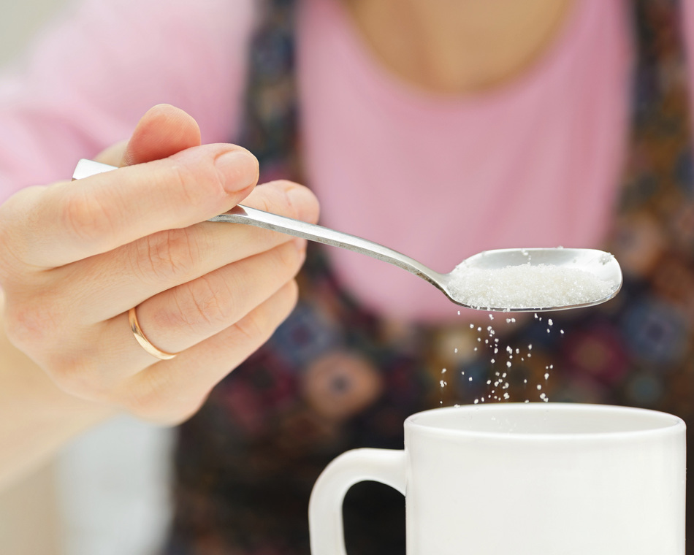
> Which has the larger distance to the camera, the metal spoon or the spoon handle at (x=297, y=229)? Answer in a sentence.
In this photo, of the metal spoon and the spoon handle at (x=297, y=229), the more distant one is the metal spoon.
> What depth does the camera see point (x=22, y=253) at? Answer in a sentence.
The distance between the camera and point (x=22, y=253) comes out to 25.4 cm.
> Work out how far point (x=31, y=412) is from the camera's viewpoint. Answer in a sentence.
The camera is separated from point (x=31, y=412) by 34.5 cm.
